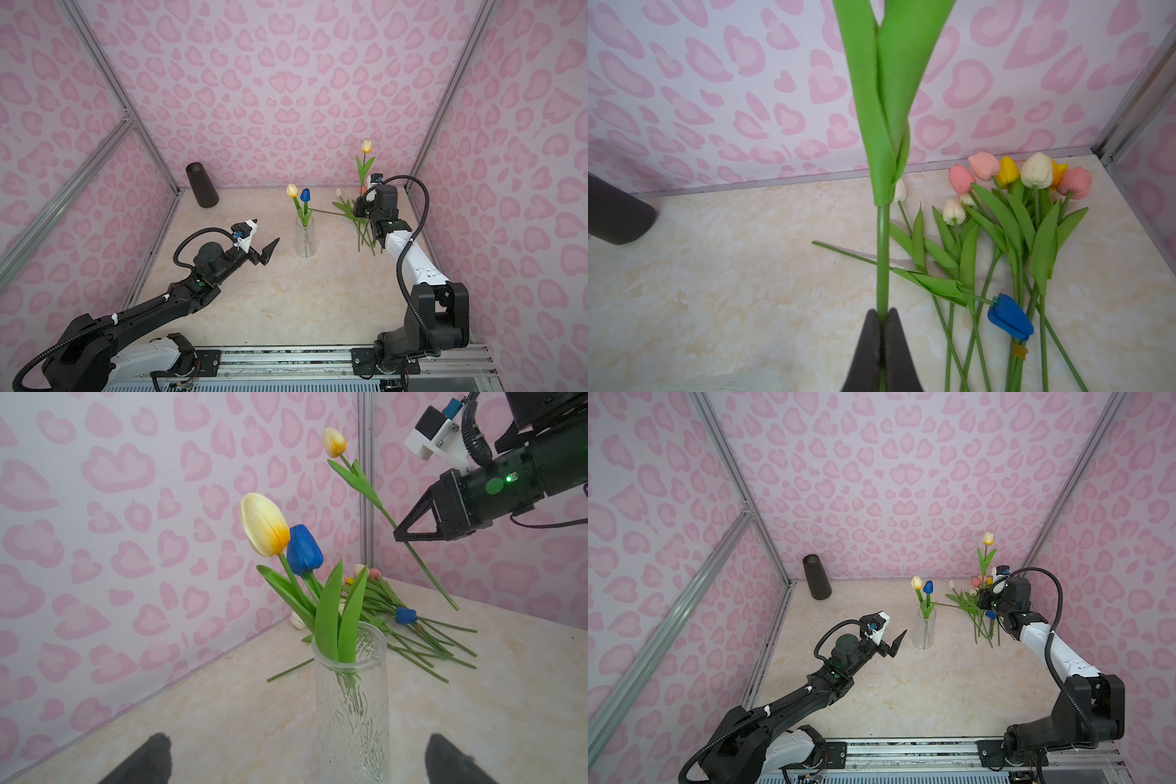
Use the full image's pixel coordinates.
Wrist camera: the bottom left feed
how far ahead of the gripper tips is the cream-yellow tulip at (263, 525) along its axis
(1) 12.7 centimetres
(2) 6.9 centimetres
1
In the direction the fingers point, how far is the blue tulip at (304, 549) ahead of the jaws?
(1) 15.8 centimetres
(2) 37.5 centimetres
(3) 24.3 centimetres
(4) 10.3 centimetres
1
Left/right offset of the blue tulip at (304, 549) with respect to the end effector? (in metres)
right 0.012 metres
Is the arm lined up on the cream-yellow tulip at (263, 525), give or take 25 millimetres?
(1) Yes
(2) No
2
